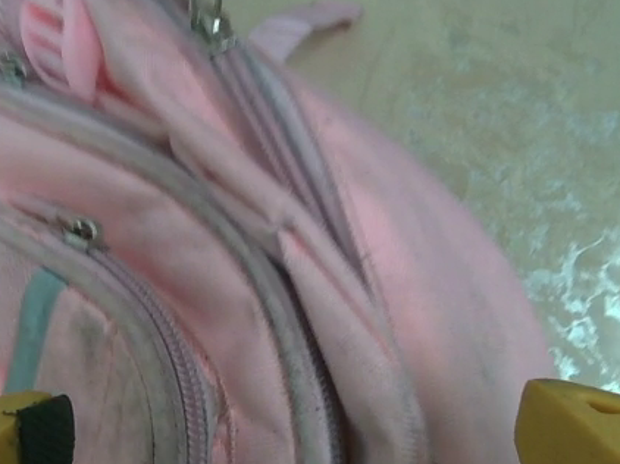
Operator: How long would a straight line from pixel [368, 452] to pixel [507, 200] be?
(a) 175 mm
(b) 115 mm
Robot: (a) 175 mm
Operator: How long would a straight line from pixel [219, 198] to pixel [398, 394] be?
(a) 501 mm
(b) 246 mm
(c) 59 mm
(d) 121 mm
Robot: (c) 59 mm
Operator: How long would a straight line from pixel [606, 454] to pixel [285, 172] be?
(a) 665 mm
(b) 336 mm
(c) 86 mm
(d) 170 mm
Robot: (c) 86 mm
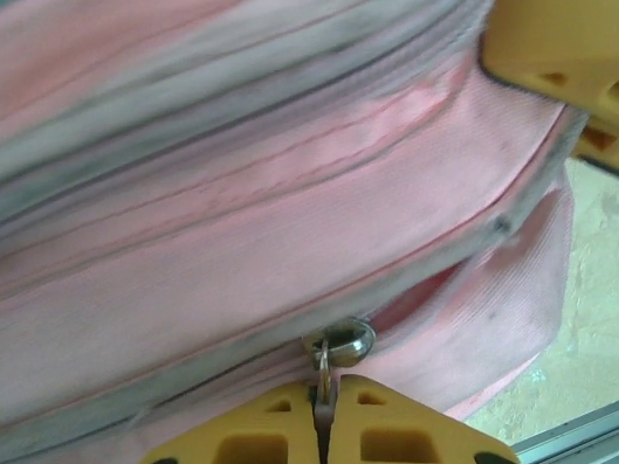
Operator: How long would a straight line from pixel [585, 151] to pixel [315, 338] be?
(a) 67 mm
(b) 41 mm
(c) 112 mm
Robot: (a) 67 mm
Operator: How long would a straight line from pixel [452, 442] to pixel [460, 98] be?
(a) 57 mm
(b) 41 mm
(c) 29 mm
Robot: (a) 57 mm
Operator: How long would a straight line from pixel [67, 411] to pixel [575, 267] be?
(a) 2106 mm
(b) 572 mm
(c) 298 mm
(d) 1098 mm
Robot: (c) 298 mm
